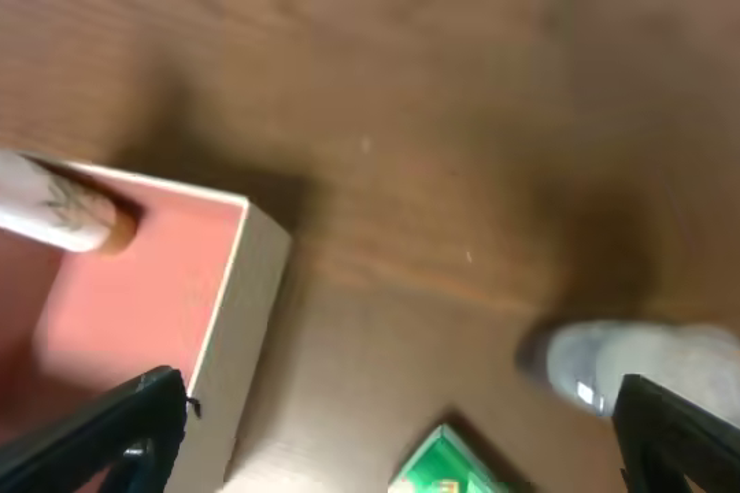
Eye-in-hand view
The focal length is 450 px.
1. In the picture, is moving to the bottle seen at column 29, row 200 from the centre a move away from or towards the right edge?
away from
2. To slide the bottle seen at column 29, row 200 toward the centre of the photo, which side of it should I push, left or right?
left
